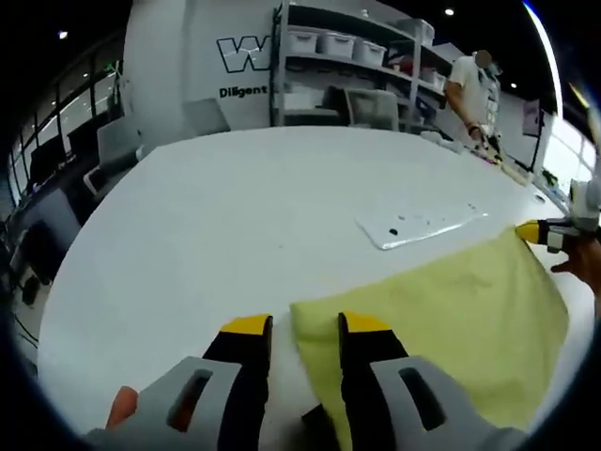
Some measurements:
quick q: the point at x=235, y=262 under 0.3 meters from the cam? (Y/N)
Y
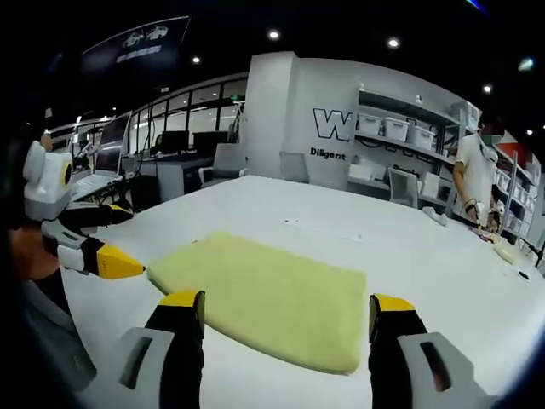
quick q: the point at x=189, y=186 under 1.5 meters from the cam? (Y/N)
N
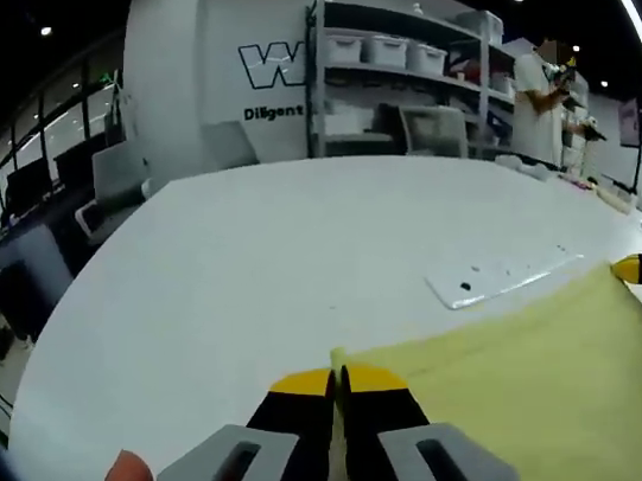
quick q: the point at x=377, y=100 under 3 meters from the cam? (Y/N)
Y
